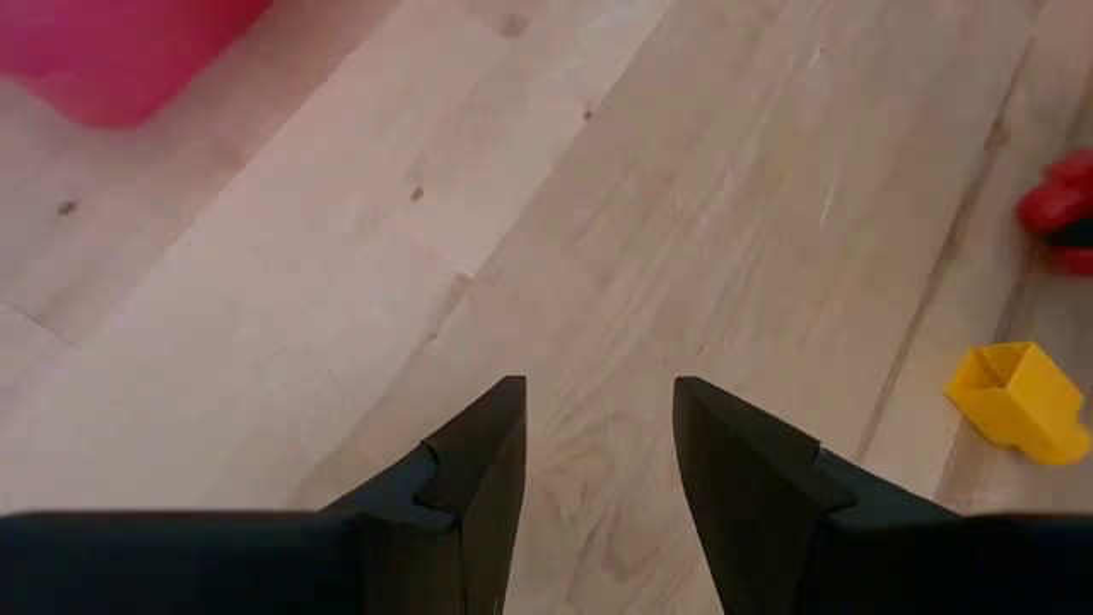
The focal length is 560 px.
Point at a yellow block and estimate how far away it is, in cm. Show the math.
Position in the image: (1011, 390)
Endpoints: (989, 439), (1059, 369)
Span in the image = sqrt((1059 - 989)^2 + (439 - 369)^2) = 99 px
Actual span: about 4.4 cm
Depth = focal length * actual span / span in the image = 560 * 4.4 / 99 = 24.9 cm
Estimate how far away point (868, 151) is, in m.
0.290
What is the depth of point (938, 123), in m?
0.306
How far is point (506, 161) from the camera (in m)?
0.237
